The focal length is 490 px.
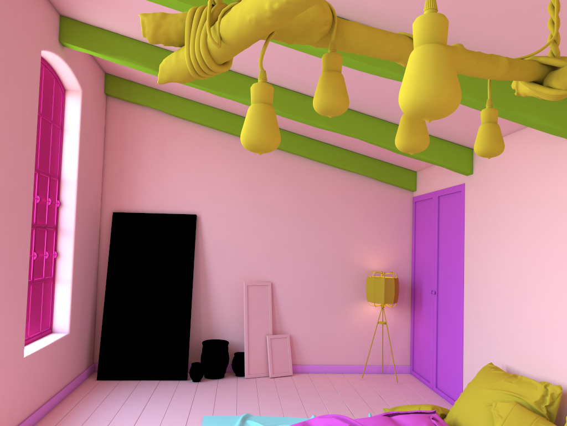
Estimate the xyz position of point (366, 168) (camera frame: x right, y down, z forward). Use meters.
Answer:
(1.21, -0.73, 7.11)

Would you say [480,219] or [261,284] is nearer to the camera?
[480,219]

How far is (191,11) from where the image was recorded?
1349mm

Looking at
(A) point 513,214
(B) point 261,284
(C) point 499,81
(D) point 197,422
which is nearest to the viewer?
(C) point 499,81

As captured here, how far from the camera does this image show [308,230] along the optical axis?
7118 mm

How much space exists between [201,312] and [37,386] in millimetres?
2442

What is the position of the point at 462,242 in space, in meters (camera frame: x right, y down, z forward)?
(2.05, 0.27, 5.63)

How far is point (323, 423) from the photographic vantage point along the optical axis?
3873 mm

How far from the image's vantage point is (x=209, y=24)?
126 cm

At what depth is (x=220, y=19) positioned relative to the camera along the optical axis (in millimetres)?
1243

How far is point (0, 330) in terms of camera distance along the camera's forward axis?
4047 mm

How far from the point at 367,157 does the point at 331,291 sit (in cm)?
200

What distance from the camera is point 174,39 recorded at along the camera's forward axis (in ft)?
4.51

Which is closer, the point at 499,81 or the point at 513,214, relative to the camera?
the point at 499,81

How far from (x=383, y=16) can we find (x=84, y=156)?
420 cm

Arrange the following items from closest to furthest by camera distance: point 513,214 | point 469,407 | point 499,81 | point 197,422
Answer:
point 499,81
point 469,407
point 513,214
point 197,422

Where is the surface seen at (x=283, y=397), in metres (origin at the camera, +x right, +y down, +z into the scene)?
(0.00, 2.12, 5.83)

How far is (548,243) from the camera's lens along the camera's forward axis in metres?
4.07

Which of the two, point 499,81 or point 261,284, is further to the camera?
point 261,284

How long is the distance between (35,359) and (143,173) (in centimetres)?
297

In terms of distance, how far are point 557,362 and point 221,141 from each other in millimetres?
4947

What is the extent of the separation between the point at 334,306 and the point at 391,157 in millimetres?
2261

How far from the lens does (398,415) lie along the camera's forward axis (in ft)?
13.7
